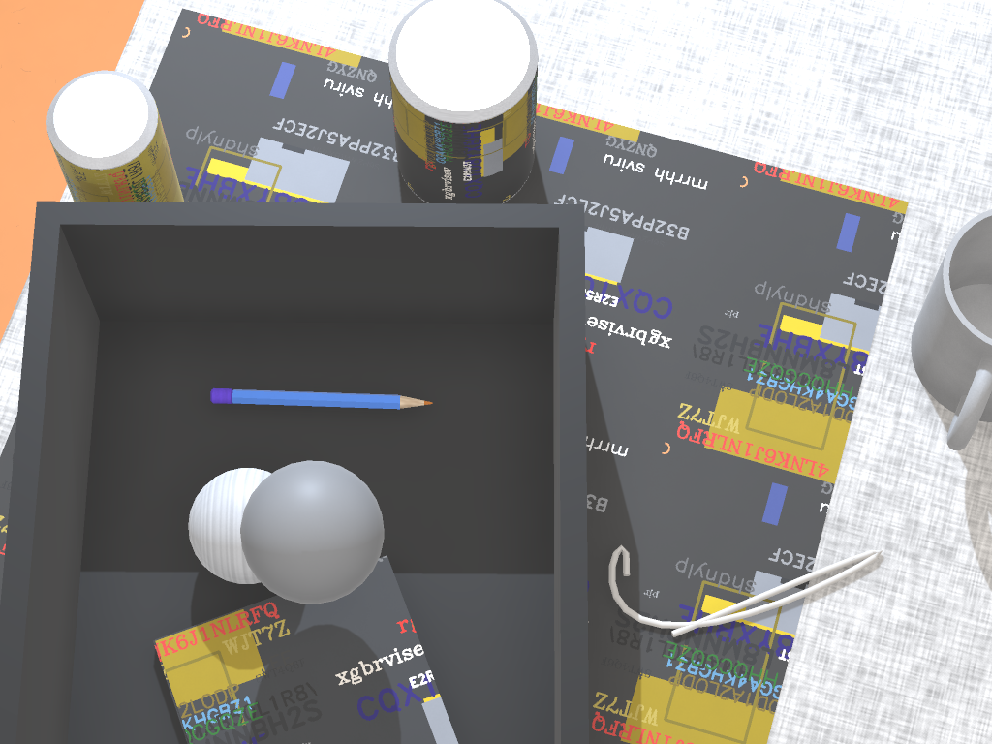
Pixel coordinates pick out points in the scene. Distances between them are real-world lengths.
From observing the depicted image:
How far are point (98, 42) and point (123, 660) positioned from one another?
3.291 ft

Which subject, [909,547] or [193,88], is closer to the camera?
[909,547]

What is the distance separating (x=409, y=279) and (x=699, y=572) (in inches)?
8.10

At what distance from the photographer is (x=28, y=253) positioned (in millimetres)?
1939

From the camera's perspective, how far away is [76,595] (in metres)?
1.130

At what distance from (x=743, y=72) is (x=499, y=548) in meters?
0.303

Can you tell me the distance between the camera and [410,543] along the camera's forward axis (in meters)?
1.147

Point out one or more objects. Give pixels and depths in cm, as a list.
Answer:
- mug (951, 339): 111.7 cm

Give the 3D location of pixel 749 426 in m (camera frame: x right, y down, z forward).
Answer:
(0.130, 0.028, 1.173)

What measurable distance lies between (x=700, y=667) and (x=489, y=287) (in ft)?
0.708

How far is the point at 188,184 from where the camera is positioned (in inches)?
48.21

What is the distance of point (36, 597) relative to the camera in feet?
3.390

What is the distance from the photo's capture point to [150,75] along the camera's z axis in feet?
4.100

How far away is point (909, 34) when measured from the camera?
125.9cm

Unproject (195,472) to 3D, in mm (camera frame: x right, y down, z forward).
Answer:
(-152, 51, 1161)

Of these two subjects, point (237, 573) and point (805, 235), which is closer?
point (237, 573)

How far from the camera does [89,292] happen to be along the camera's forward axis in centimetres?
115.7

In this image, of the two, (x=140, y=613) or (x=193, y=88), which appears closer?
(x=140, y=613)
